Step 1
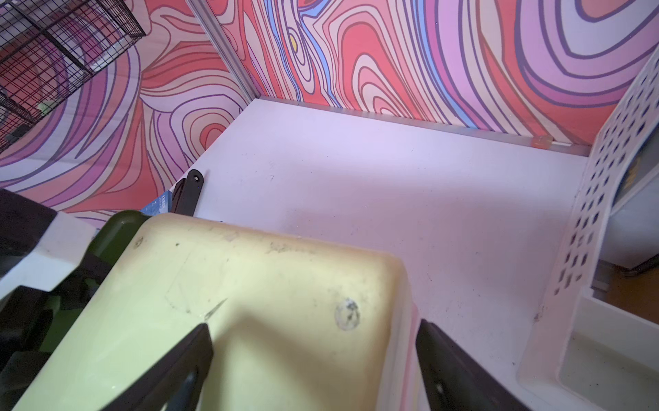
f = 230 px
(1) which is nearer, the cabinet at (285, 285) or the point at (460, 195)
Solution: Of the cabinet at (285, 285) and the point at (460, 195), the one in front from the camera's view is the cabinet at (285, 285).
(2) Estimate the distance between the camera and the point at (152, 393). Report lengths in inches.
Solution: The depth of the point at (152, 393) is 2.4 in.
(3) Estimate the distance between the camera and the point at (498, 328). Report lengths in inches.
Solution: The point at (498, 328) lies at roughly 9.6 in from the camera.
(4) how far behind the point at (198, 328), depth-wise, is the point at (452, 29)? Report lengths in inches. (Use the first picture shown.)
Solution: Subtracting the depth of the point at (198, 328) from that of the point at (452, 29) gives 9.1 in.
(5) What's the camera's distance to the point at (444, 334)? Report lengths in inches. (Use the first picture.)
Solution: The range from the camera to the point at (444, 334) is 3.3 in.
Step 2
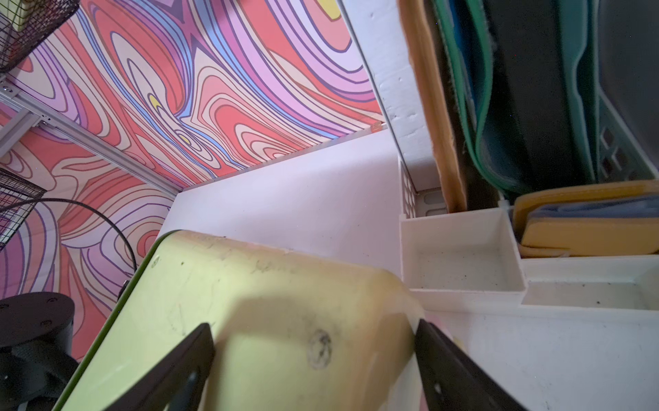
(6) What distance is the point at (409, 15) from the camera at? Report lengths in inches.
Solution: Along the camera's viewing axis, the point at (409, 15) is 3.7 in out.
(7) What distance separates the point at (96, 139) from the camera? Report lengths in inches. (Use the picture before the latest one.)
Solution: Looking through the camera, the point at (96, 139) is about 21.7 in away.
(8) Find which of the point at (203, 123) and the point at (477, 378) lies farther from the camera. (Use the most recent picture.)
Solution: Of the two, the point at (203, 123) and the point at (477, 378), the farther is the point at (203, 123).
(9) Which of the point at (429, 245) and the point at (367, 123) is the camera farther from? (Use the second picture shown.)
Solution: When the point at (429, 245) and the point at (367, 123) are compared by camera distance, the farther is the point at (367, 123).
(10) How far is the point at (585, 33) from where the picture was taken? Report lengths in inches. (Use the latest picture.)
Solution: Along the camera's viewing axis, the point at (585, 33) is 3.7 in out.
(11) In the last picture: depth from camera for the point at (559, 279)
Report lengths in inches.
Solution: From the lens, the point at (559, 279) is about 7.8 in away.
